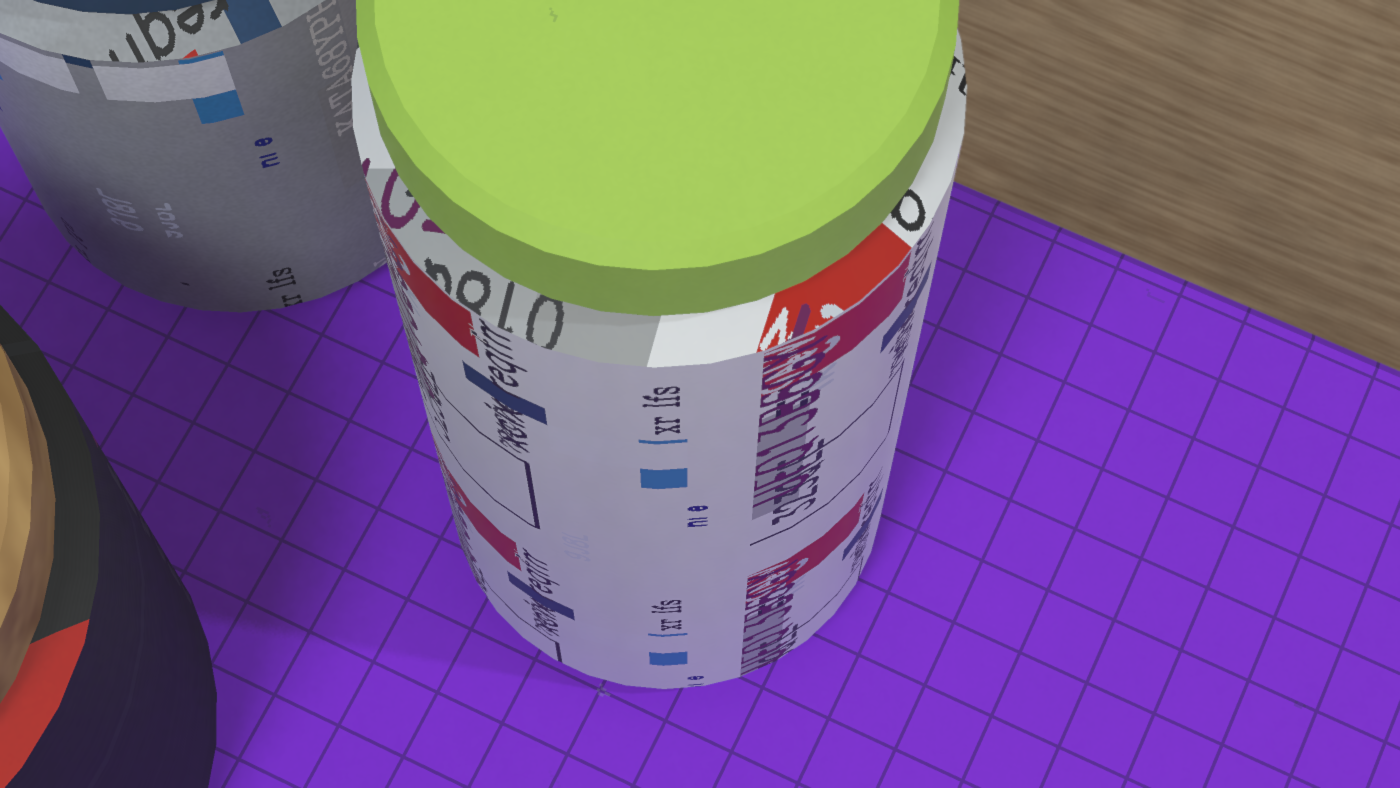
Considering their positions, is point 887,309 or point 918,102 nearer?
point 918,102

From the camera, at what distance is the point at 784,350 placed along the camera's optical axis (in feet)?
0.857

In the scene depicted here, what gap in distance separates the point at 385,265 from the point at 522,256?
0.162m

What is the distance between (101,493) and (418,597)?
0.290 feet

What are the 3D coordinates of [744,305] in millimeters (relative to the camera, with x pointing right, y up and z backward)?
(4, 9, -257)

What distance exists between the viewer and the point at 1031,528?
38.9 cm

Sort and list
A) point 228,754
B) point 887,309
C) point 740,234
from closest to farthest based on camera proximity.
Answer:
point 740,234, point 887,309, point 228,754

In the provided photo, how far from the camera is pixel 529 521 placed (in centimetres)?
31.7

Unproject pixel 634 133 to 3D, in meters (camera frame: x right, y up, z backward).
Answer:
(-0.006, 0.025, -0.245)

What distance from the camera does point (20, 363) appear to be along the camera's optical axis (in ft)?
0.992

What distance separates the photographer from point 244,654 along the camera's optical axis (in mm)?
381

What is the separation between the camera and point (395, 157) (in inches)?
9.99

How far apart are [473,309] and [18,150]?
13.7cm

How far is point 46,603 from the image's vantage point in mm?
290

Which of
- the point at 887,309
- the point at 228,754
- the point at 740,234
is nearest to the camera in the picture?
the point at 740,234

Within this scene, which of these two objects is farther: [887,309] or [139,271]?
[139,271]

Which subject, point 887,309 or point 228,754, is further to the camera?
point 228,754

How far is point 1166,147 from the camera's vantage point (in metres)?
1.184

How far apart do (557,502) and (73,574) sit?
0.057 meters

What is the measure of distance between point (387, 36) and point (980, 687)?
0.554 feet

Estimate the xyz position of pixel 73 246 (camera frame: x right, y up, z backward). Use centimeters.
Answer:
(-9.8, 2.3, -39.8)

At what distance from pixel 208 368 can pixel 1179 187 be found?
838 millimetres

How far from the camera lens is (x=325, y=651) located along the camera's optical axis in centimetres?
38.2
